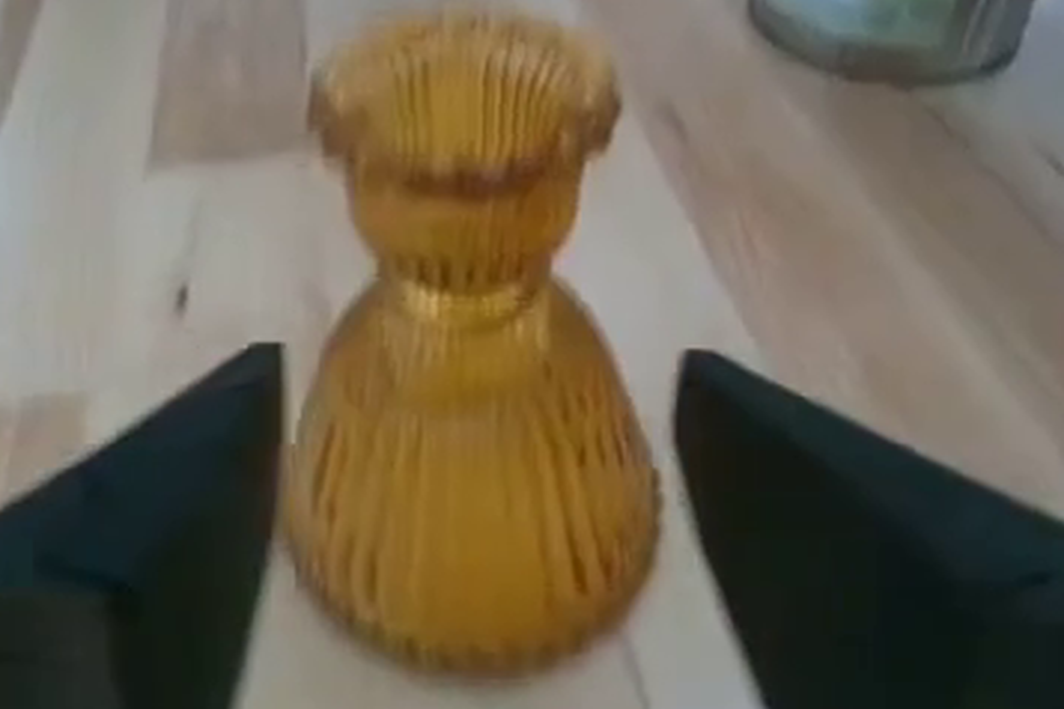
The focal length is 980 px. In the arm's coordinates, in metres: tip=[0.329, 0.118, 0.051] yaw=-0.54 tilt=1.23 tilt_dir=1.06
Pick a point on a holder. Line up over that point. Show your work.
Holder: at (466, 382)
Spot straight below the gripper: (498, 605)
Offset right in the picture ≈ -0.002 m
Offset up in the picture ≈ 0.015 m
Picture right, in the arm's axes = (cos(yaw), sin(yaw)) = (cos(-0.54), sin(-0.54)) = (0.858, -0.514)
Picture up, in the arm's axes = (-sin(yaw), cos(yaw)) = (0.514, 0.858)
Move = offset right * picture right + offset up * picture up = -0.002 * (0.858, -0.514) + 0.015 * (0.514, 0.858) = (0.006, 0.014) m
New position = tip + move = (0.329, 0.118) + (0.006, 0.014) = (0.335, 0.132) m
Distance to move = sqrt(0.006^2 + 0.014^2) = 0.015 m
Lined up to begin with (within 0.02 m)? 0.015 < 0.02, so yes
